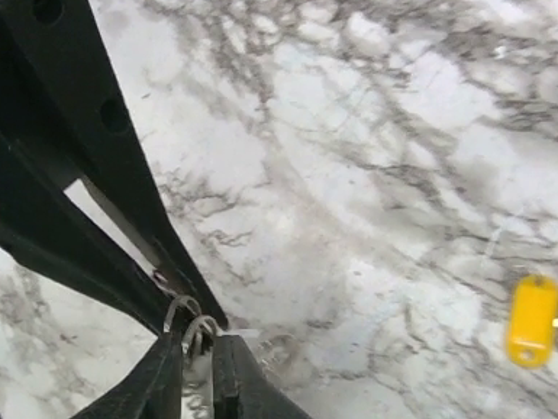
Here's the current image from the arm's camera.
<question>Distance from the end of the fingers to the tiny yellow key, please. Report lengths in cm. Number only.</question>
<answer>22.4</answer>
